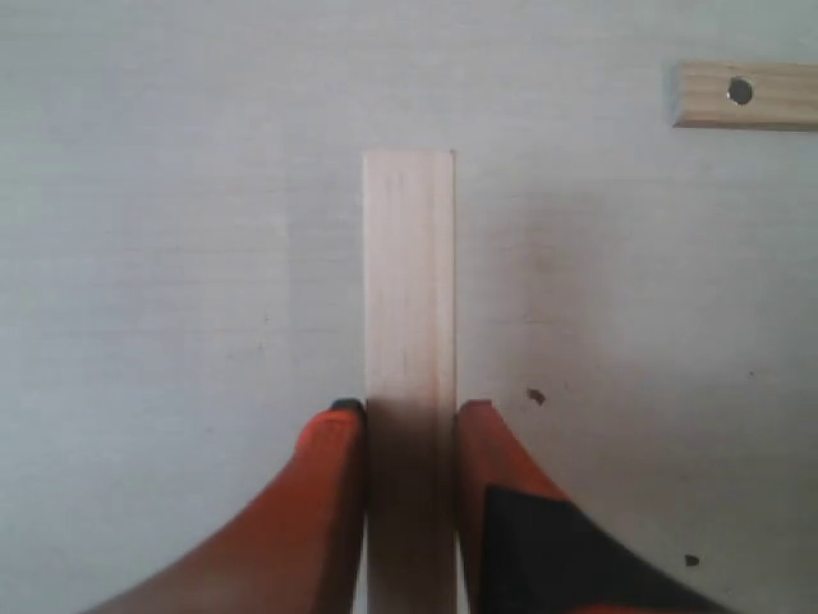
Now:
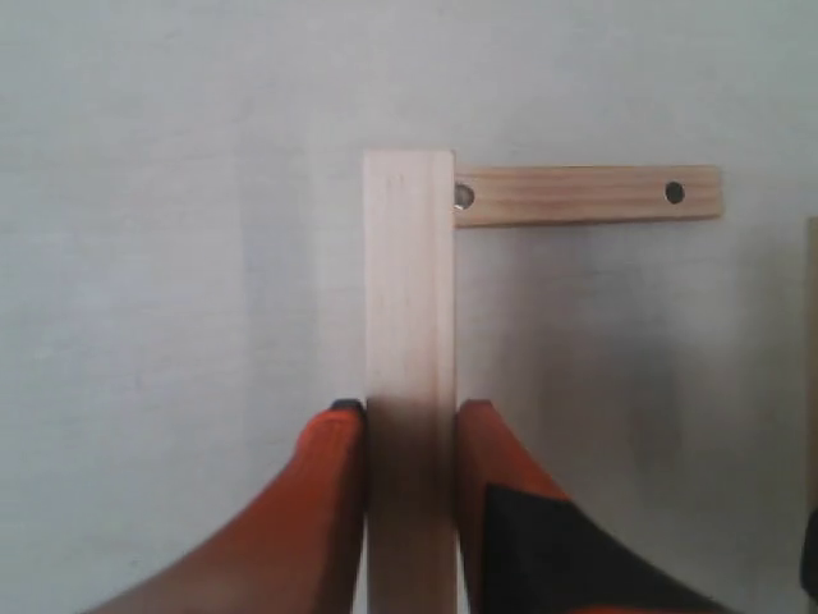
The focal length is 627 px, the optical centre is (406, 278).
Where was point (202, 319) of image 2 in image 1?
[473, 192]
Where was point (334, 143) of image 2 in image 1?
[604, 29]
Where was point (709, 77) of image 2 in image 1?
out of view
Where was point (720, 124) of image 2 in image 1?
out of view
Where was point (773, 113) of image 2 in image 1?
out of view
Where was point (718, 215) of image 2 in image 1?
out of view
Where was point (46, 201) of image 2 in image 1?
[345, 73]
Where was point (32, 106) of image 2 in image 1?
out of view
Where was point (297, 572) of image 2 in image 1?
on the gripper
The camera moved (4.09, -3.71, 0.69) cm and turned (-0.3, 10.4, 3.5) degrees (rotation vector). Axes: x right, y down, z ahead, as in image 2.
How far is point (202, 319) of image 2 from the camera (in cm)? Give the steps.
In image 1: (473, 192)
Lens distortion: small
Corrected for the turn = (473, 192) rotated by (0.3, -10.4, -3.5) degrees = (353, 188)
Parallax in x = 353 - 202 = 151 px
Pixels from centre = 353 - 406 = -53 px
Depth = (focal length · move right - pixels from centre · move ahead) / parallax = (627 · 4.09 - (-53) · 0.69) / 151 = (2564.43 - (-36.57)) / 151 = 2601 / 151 = 17.2 cm
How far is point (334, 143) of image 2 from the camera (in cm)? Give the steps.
In image 1: (604, 29)
Lens distortion: small
Corrected for the turn = (604, 29) rotated by (0.3, -10.4, -3.5) degrees = (470, 27)
Parallax in x = 470 - 334 = 136 px
Pixels from centre = 470 - 406 = 64 px
Depth = (focal length · move right - pixels from centre · move ahead) / parallax = (627 · 4.09 - 64 · 0.69) / 136 = (2564.43 - 44.16) / 136 = 2520.27 / 136 = 18.5 cm
